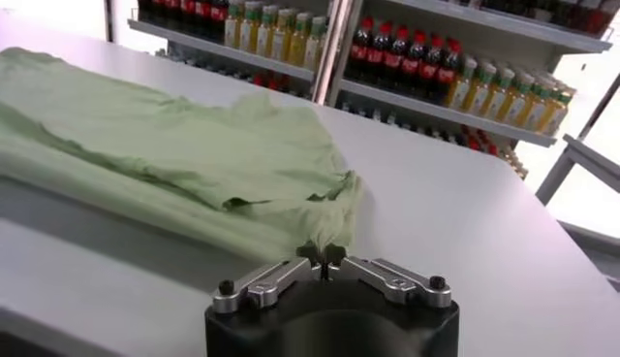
Is the distance from the camera to point (129,166) greater than the distance to point (347,132)?
Answer:
nope
For this image, determine the depth of the clothes located at (166,155). Use millimeters. Tell me briefly.
Answer:
Roughly 346 millimetres.
Let me know how far beyond point (63,178) point (555,30) sits along the viewing direction. Use millimeters. Tell me briefly.
Answer:
About 840 millimetres.
Checking: how far is point (502,200) from my camera right now, in millimeters? Answer in a sentence.
Answer:
The camera is 481 millimetres from point (502,200).
Depth of point (604,56) from the viewer, in millimeters? Tell me briefly.
Answer:
Depth: 1433 millimetres.
In the actual world, point (239,156) is how far from the clothes located at (166,155), in millimeters? Tell me briefly.
Answer:
approx 79 millimetres
Tell me how far into the scene point (239,156) sits, measured from the camera. Use millimeters. Answer in a sentence.
Answer:
The depth is 379 millimetres.
how far is it point (63,178) to point (347,132)
Use millimeters. Answer in a sentence.
Answer:
I'd say 420 millimetres.
